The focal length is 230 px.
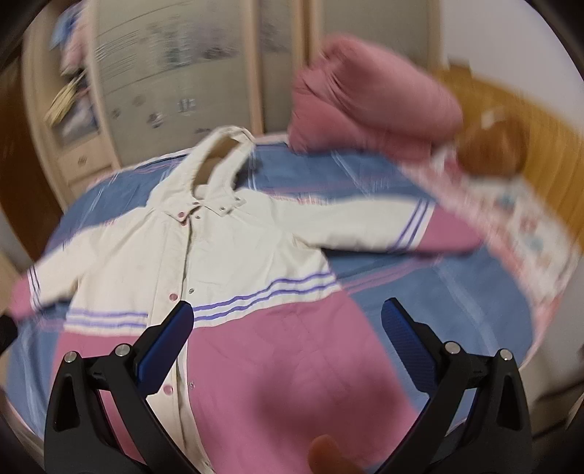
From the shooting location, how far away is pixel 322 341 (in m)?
0.277

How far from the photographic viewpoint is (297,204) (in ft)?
1.649

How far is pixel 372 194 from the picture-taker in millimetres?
574

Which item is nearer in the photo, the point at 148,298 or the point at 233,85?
the point at 148,298

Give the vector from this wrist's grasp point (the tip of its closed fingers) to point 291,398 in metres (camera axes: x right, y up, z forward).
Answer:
(0.001, -0.154, 0.093)

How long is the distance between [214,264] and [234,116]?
861 mm

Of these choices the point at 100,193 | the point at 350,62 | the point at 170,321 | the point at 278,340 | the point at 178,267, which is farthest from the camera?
the point at 100,193

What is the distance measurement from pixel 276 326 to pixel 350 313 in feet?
0.353

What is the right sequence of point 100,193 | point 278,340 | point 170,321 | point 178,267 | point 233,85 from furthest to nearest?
point 233,85 > point 100,193 > point 178,267 > point 278,340 > point 170,321

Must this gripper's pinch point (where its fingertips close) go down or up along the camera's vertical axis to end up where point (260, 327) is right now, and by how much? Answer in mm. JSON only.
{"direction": "down", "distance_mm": 85}

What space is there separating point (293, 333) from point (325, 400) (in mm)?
103

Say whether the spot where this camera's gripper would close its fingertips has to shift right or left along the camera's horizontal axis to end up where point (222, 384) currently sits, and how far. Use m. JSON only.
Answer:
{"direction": "left", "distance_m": 0.086}

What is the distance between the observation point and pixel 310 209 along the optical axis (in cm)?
47.2

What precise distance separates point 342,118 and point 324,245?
53.1cm

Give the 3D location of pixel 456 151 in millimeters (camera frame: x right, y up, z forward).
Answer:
(686, 363, 692)

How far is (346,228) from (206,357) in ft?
1.008

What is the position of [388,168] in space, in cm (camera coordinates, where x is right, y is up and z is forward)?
(33.9, 24.4, 69.4)

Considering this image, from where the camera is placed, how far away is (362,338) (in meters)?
0.275

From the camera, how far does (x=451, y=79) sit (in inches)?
30.67

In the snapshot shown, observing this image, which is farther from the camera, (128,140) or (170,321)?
(128,140)

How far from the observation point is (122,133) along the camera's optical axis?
32.04 inches

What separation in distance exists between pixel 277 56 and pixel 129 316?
113.2 cm

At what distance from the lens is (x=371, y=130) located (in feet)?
2.280

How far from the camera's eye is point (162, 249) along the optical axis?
413mm

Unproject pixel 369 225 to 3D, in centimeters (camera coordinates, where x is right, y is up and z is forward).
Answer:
(14.6, 2.5, 39.6)

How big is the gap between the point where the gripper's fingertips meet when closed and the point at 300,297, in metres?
0.202

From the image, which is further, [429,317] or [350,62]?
[350,62]
